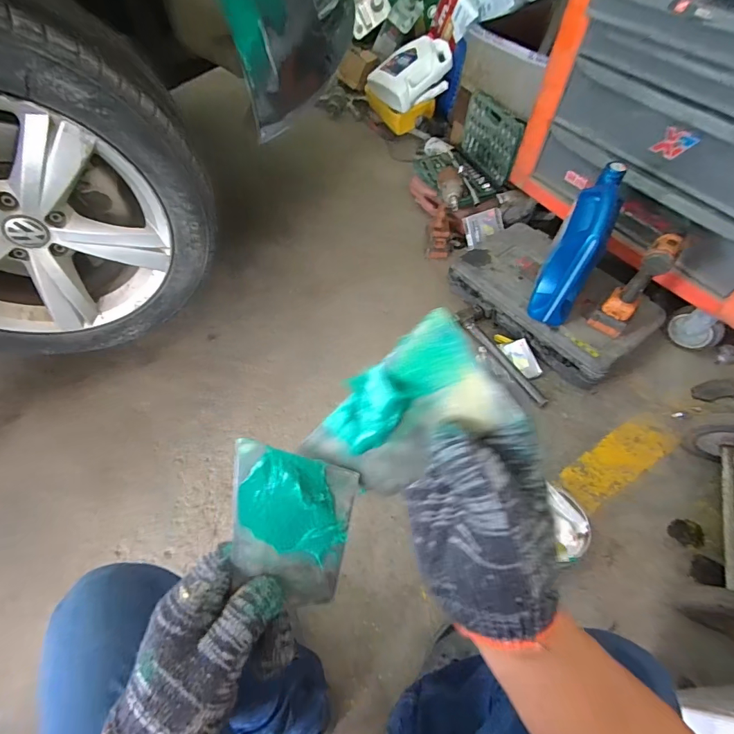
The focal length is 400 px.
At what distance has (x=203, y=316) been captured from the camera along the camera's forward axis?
1.091 metres

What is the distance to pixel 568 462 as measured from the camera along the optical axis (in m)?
0.955

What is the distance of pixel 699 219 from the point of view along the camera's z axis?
0.950m

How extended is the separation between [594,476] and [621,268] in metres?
0.586

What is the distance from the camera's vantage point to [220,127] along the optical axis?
1186 millimetres

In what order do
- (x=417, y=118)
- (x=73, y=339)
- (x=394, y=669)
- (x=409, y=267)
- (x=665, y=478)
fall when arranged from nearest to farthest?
1. (x=394, y=669)
2. (x=73, y=339)
3. (x=665, y=478)
4. (x=409, y=267)
5. (x=417, y=118)

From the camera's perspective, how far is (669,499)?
892 millimetres

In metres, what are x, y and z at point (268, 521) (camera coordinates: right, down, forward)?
(-0.062, 0.097, 0.242)

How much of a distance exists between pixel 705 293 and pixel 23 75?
1.352 meters

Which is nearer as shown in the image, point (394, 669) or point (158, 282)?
point (394, 669)

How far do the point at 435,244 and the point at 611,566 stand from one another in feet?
3.084

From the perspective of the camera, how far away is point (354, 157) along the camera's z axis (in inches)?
56.88

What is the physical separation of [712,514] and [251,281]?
4.062ft

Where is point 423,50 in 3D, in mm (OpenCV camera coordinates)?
(195, -1129, 1490)

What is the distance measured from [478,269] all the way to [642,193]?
39.7 centimetres

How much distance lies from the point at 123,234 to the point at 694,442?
1.281 m

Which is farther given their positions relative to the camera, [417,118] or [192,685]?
[417,118]

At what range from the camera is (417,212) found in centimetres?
137.4

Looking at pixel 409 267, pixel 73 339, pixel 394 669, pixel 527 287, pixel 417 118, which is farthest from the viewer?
pixel 417 118

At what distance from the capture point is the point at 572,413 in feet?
3.399

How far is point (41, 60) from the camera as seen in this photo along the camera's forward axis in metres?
0.477

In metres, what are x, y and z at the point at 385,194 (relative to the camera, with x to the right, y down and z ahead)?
(0.056, -0.584, 1.393)

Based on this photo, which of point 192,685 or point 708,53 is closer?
point 192,685
